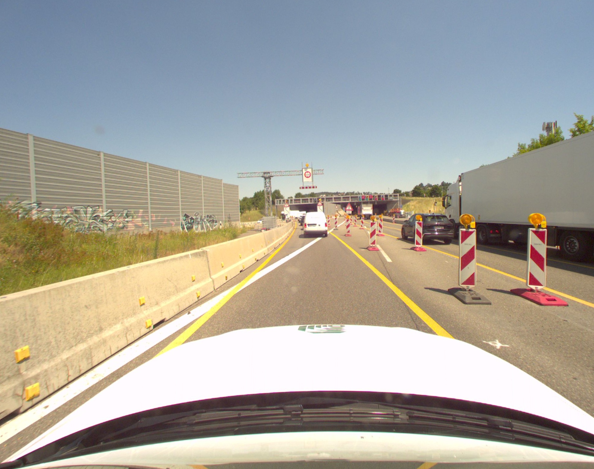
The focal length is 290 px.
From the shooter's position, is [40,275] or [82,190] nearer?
[40,275]

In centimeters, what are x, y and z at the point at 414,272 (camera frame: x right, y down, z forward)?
(313, 99, 755)

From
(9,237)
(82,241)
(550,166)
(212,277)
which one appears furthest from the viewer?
(82,241)

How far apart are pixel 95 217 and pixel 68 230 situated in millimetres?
8538

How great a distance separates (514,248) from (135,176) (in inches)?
942

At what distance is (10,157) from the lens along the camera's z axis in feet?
46.4

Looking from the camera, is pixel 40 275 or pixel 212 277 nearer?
pixel 212 277

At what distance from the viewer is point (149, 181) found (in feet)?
75.5

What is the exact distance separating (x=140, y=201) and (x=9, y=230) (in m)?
14.6

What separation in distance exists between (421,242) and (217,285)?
944 centimetres

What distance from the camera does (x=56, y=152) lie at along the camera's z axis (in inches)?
636

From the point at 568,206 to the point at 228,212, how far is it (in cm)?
3187

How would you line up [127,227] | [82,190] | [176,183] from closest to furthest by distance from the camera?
1. [82,190]
2. [127,227]
3. [176,183]

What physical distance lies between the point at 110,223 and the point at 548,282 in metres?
22.4

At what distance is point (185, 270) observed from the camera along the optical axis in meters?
5.40

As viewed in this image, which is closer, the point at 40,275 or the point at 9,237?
the point at 40,275

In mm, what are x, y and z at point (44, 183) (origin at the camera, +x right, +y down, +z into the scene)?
(-12838, -2613, 15656)

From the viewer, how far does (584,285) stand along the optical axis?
5732 millimetres

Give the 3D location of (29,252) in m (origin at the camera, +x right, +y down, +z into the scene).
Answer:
(-7.46, 0.47, 8.74)

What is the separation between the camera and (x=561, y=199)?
29.9 ft

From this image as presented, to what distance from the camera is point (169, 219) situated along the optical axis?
2547 centimetres

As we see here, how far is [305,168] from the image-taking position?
33098mm

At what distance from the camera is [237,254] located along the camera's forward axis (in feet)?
27.5
